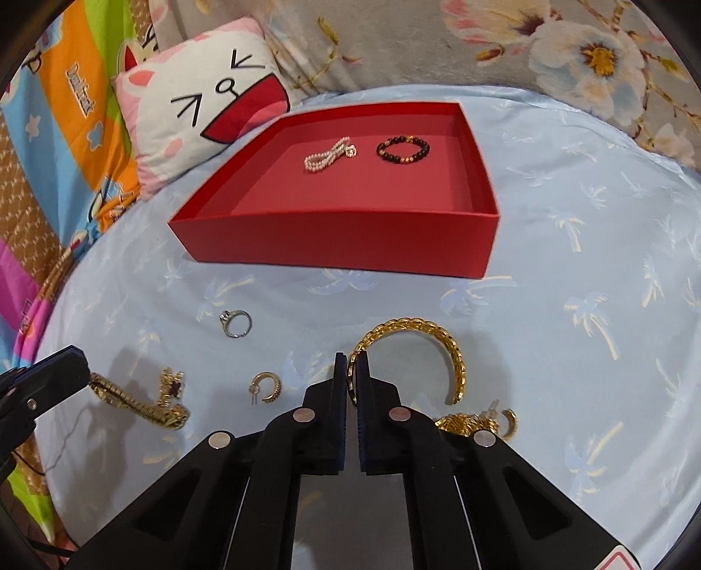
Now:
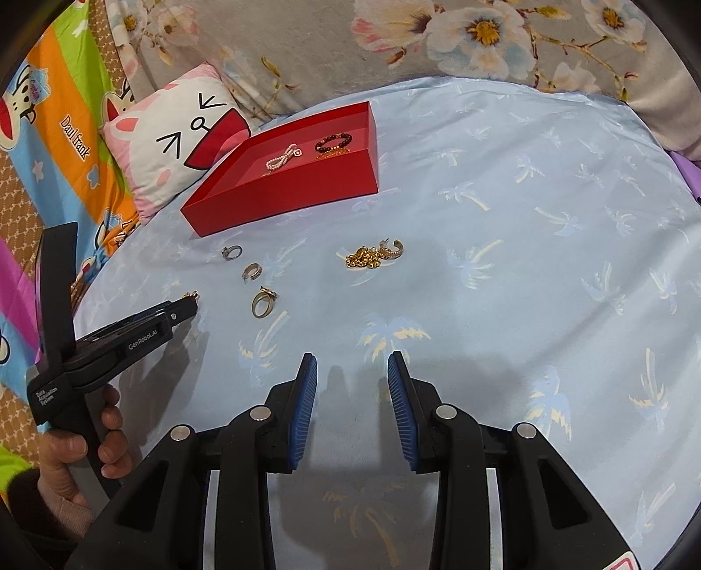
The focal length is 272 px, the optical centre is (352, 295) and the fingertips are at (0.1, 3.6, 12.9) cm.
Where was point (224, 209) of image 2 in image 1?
[231, 238]
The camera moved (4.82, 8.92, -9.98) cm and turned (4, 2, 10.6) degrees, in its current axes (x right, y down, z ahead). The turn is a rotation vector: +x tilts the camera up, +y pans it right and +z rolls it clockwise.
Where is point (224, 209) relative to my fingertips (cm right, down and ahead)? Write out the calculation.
In image 1: (231, 238)
Lens distortion: too large to triangulate
Estimated depth ≈ 28.1 cm
Right of the camera ≈ -14.9 cm
Down from the camera ≈ -10.0 cm
From the fingertips = (right, down, depth) - fingertips = (-14.9, -10.0, 28.1) - (0.1, 3.6, 12.9) = (-15.0, -13.6, 15.2) cm
Between the fingers? no
